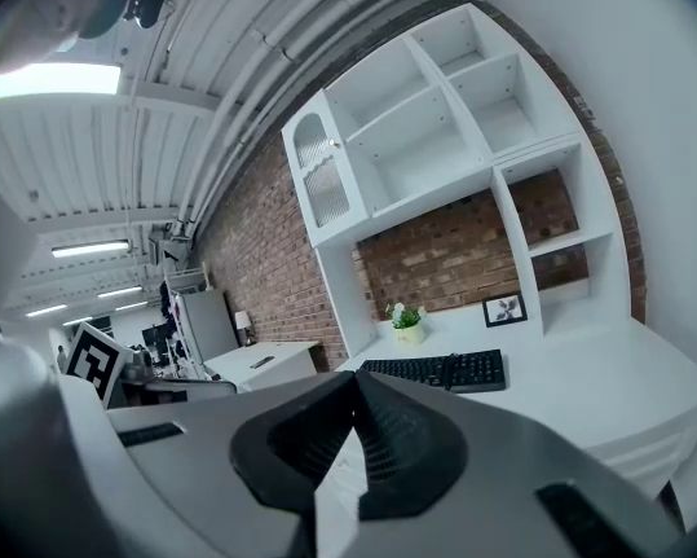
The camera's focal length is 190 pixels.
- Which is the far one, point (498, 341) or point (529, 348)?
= point (498, 341)
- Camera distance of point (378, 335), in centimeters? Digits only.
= 97.7
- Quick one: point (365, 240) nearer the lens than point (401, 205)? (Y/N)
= N.
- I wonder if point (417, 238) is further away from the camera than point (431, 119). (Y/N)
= Y.
